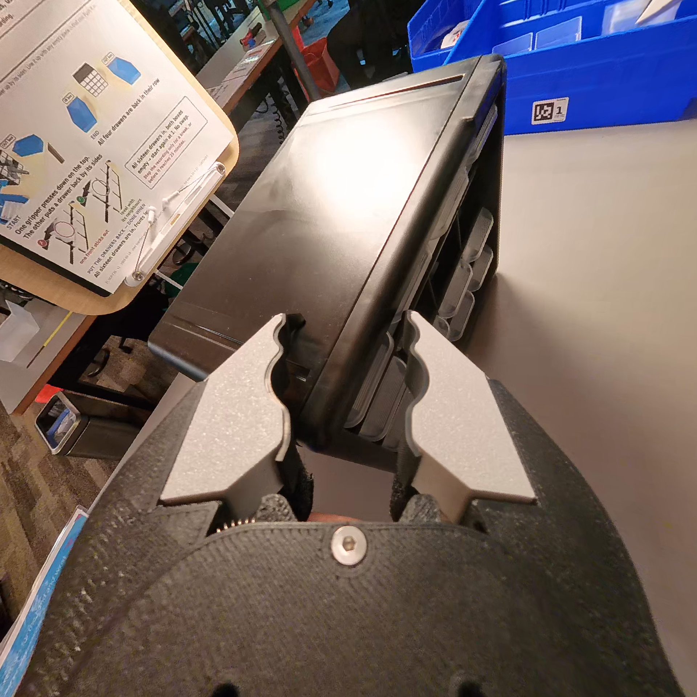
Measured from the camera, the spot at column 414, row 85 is 202 millimeters away.
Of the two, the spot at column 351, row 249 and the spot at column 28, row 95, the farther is the spot at column 28, row 95.
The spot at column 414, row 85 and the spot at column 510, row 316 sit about 235 millimeters from each other.
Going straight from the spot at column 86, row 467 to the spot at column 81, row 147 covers 2298 millimeters.
